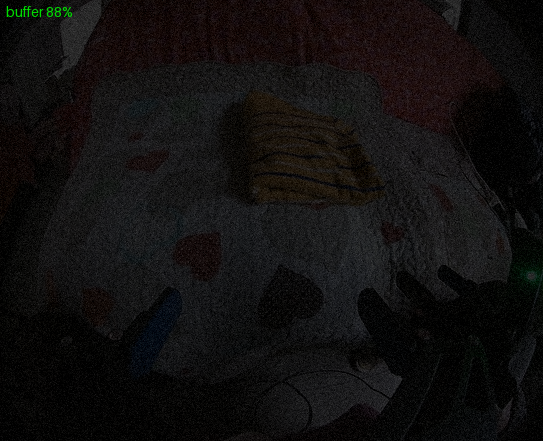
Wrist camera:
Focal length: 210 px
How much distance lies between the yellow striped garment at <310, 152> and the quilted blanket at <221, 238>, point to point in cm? 16.9cm
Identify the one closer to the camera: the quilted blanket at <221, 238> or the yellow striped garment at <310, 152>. the quilted blanket
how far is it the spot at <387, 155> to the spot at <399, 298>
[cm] 28.8cm
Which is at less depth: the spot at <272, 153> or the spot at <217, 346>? the spot at <217, 346>
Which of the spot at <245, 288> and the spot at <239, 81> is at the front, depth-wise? the spot at <245, 288>
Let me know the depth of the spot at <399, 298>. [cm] 26.4cm
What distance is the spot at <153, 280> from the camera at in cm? 21.4cm
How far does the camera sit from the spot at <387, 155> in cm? 37.2cm
